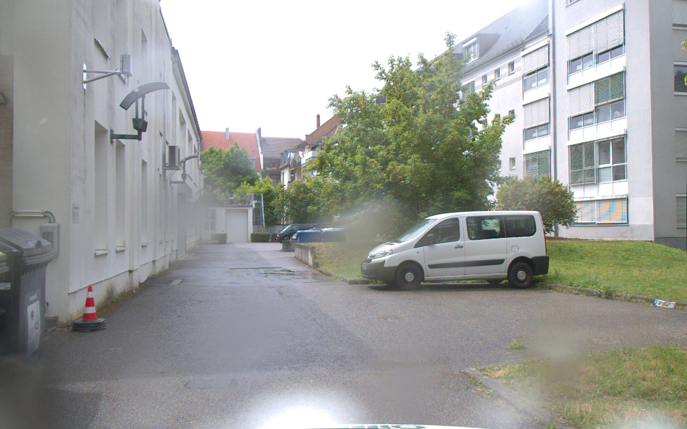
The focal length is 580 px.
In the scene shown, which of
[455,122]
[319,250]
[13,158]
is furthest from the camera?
[319,250]

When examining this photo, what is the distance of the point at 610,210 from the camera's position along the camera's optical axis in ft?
99.3

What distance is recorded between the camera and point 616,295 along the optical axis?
1212 cm

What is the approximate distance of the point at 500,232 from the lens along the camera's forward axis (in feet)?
49.1

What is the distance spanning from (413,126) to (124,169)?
12.4m

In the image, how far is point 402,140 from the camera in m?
24.4

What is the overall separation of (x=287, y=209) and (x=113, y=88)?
59.6 m

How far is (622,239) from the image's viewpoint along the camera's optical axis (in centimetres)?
2565

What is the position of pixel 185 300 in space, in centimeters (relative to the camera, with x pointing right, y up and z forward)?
(-335, -175, 1181)

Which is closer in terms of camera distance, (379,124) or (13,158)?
(13,158)

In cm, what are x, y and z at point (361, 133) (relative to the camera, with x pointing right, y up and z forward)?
(61, 363, 2849)

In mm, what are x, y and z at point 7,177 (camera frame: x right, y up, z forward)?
(-5057, 469, 8559)

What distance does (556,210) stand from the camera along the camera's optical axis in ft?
95.4

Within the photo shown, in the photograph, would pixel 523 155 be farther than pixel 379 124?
Yes

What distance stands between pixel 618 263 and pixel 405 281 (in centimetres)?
909

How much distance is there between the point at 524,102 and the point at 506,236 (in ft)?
81.2

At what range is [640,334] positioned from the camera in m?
7.50

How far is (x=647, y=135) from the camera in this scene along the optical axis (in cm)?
2800

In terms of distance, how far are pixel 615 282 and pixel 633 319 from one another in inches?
162

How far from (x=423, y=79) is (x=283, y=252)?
12.8 metres

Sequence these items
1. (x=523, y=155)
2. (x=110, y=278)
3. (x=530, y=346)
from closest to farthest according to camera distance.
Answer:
1. (x=530, y=346)
2. (x=110, y=278)
3. (x=523, y=155)

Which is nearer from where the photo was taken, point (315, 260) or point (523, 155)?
point (315, 260)

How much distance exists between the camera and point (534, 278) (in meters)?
15.4
